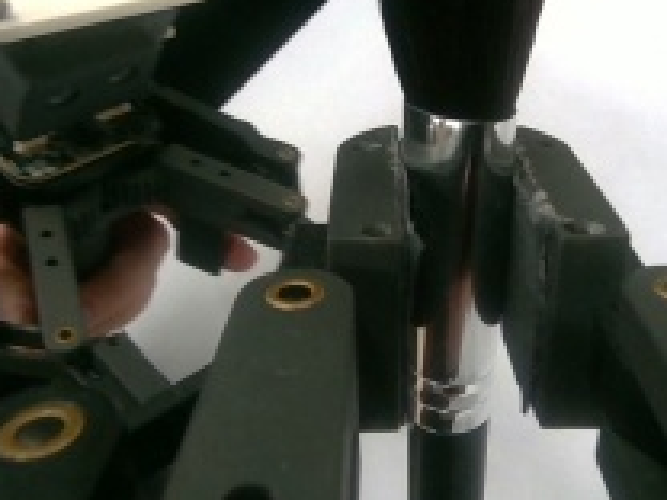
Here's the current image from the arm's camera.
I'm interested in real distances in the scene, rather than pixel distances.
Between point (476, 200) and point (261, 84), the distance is 41.9 cm.
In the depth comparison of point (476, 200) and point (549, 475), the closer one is point (476, 200).
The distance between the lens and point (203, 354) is 35.1 cm.
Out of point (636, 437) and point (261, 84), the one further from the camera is point (261, 84).
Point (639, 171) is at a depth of 24.1 cm.
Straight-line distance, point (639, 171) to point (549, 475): 11.2 cm.
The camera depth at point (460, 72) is 8.8 cm.
